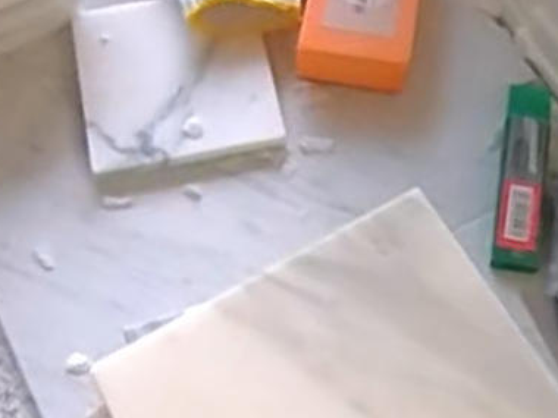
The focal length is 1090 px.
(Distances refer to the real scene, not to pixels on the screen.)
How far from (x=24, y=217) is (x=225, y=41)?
0.458 ft

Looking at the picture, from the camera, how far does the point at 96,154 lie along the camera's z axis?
55.8 centimetres

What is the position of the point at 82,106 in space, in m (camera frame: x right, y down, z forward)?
(-0.103, -0.054, 0.570)

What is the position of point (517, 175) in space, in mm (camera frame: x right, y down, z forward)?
(120, -17, 547)

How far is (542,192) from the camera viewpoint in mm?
541

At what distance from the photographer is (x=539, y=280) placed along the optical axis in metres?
0.536

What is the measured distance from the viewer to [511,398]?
27.5 cm

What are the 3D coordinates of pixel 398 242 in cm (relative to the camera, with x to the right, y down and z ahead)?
(3.2, 0.9, 29.4)

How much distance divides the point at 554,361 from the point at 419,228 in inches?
9.78

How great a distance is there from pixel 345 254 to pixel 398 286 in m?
0.016

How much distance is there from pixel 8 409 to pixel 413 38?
0.278m

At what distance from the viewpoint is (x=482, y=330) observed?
0.282 meters

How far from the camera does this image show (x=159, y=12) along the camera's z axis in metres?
0.598

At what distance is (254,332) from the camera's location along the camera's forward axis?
0.924 feet

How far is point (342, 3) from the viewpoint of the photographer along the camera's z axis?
0.567m

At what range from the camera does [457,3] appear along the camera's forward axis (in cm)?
60.2
